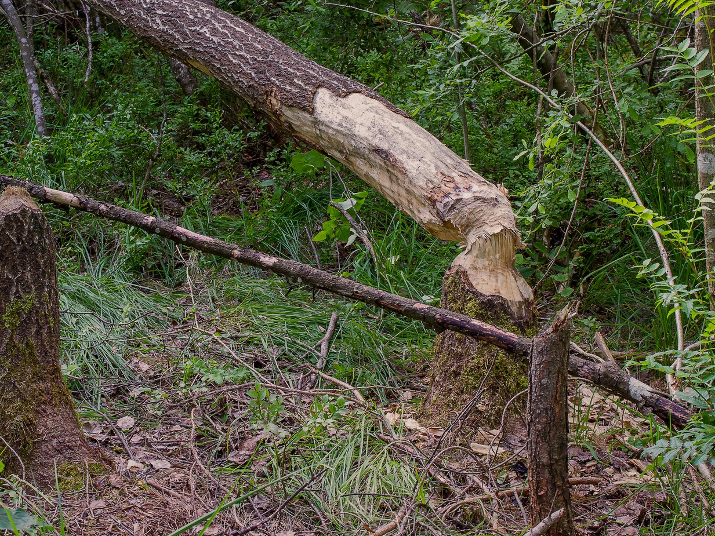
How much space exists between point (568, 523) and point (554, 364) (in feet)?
1.73

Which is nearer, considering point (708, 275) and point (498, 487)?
point (708, 275)

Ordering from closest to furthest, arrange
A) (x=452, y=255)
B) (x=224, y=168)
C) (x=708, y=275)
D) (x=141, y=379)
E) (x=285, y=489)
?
(x=708, y=275) → (x=285, y=489) → (x=141, y=379) → (x=452, y=255) → (x=224, y=168)

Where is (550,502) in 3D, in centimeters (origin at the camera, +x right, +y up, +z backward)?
(60, -74, -224)

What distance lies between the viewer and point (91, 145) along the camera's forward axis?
15.1 ft

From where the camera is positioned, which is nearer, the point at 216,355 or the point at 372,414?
the point at 372,414

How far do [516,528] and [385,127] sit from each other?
2091 mm

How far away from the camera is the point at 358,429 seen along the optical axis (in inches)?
110

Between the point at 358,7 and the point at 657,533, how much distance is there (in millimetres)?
3761

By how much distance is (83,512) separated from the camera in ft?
7.52

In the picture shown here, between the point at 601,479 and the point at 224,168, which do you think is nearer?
the point at 601,479

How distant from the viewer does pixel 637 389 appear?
8.49 ft

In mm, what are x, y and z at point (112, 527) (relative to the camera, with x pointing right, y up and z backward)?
(-807, -855, -2257)

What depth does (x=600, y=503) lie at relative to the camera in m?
2.60

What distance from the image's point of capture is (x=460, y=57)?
4.66 metres

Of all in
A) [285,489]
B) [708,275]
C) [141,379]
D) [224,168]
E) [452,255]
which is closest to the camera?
[708,275]

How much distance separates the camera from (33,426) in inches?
96.3

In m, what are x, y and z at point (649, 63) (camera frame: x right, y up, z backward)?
(2.01, 1.41, -4.95)

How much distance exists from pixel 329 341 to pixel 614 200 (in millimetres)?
1854

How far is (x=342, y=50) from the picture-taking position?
17.3 feet

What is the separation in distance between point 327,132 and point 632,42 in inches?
92.3

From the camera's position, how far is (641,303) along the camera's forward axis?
4.18m

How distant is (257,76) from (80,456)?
2.52 m
